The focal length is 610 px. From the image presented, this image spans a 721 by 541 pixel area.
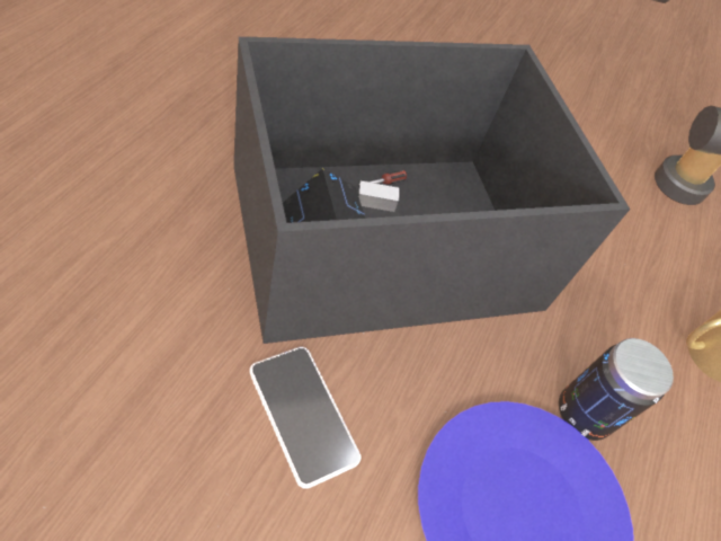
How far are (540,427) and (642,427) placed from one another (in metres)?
0.15

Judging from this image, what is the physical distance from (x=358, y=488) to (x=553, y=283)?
361mm

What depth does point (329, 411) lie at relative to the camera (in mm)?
702

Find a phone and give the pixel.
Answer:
(304, 417)

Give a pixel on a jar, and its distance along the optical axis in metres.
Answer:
(615, 389), 0.665 metres

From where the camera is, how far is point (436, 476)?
677mm

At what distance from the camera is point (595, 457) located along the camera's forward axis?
0.73 metres

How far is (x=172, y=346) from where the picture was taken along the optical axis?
28.34 inches

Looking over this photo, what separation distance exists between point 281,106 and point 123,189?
0.25 metres

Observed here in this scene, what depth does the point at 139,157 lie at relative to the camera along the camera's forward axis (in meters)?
0.88

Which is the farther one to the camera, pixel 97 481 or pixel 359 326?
pixel 359 326

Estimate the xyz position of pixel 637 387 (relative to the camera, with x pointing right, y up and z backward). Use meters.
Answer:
(0.295, -0.124, -0.649)

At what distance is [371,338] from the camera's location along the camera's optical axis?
2.554 ft

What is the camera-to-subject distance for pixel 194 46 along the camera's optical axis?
1047 millimetres

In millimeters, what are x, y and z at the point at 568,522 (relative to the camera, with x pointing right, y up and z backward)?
(234, -284, -685)

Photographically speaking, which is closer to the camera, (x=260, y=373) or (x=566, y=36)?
(x=260, y=373)

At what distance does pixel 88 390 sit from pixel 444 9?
102.6 cm

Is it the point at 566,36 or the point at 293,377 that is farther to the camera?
the point at 566,36

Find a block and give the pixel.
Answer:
(379, 196)

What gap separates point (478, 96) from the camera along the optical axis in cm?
88.9
